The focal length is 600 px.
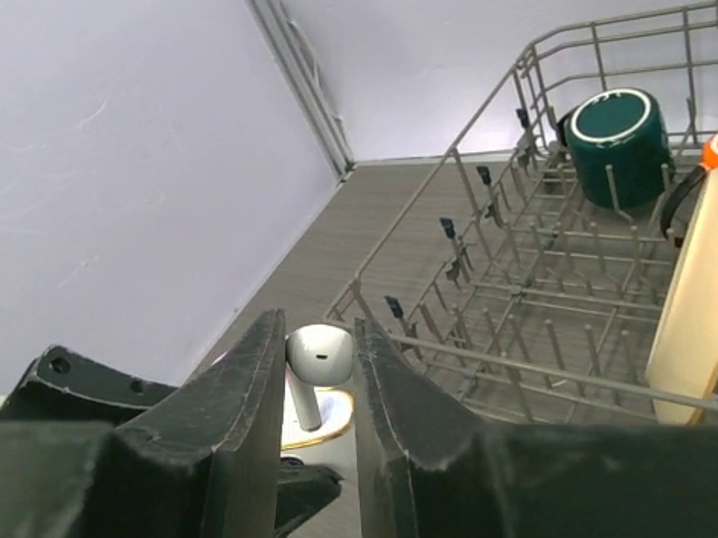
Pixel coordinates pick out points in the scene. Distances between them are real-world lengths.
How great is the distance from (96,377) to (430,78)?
0.699m

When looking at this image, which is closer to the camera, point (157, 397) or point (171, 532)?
point (171, 532)

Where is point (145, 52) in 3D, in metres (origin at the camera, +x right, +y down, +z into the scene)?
(-0.265, -0.269, 0.722)

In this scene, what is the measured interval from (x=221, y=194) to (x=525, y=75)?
16.81 inches

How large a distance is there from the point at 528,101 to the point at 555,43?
7.1 cm

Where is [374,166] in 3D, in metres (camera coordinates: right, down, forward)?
(0.023, -0.159, 0.930)

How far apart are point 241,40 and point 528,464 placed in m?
0.886

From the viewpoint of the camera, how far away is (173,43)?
2.464ft

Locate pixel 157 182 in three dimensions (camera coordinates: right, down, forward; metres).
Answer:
(-0.259, -0.112, 0.754)

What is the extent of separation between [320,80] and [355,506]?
0.657 metres

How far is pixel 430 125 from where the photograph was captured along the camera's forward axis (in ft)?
2.919

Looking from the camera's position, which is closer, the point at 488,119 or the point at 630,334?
the point at 630,334

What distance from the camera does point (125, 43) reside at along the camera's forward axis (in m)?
0.702

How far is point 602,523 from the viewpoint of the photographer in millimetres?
31

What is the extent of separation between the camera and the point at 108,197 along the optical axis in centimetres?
70.4

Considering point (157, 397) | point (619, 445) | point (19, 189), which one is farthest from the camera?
point (19, 189)

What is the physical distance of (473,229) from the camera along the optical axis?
2.372 ft

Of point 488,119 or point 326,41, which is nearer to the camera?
point 488,119

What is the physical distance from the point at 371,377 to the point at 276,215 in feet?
2.725

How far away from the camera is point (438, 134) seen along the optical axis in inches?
35.14

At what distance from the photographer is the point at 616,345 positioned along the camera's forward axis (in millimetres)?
520

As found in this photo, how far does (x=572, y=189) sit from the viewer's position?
640 mm

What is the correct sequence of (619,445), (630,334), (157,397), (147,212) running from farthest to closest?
(147,212)
(630,334)
(157,397)
(619,445)
